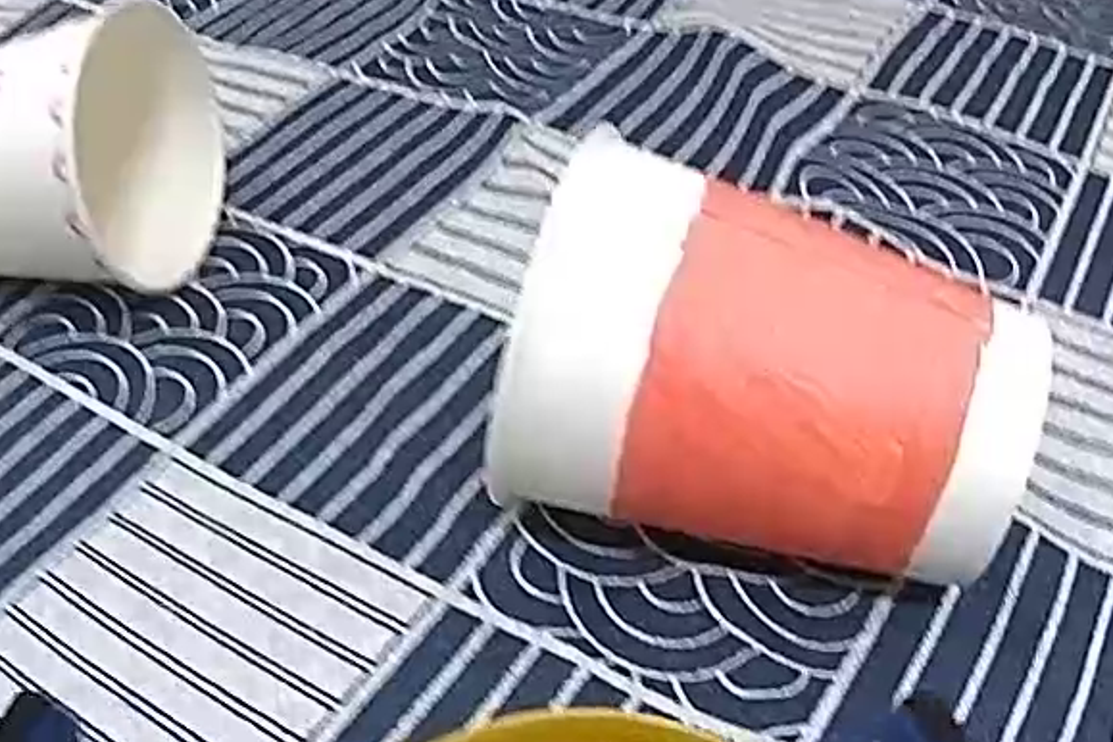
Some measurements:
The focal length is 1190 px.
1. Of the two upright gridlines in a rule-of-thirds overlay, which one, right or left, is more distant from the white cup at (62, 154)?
right
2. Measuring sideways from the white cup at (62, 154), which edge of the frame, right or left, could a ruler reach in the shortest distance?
left
